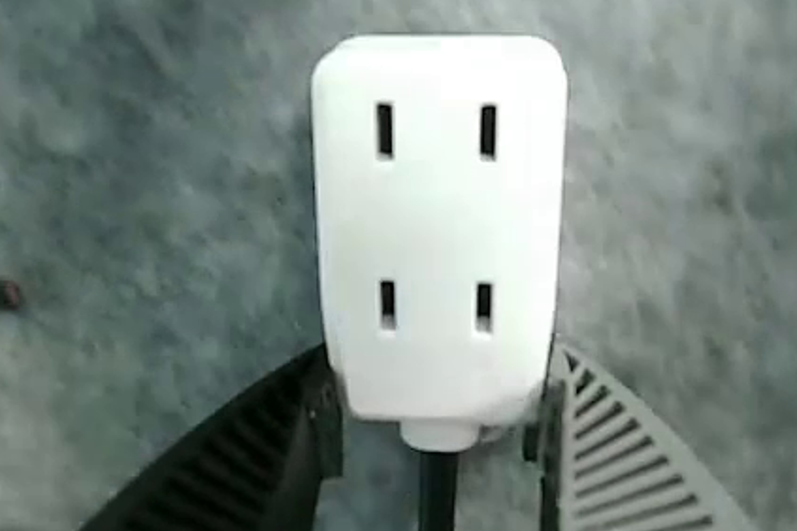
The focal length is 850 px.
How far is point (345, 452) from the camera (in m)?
0.133
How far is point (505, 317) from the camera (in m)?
0.111
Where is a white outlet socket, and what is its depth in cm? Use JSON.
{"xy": [439, 223], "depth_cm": 10.8}
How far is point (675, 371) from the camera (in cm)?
11.9
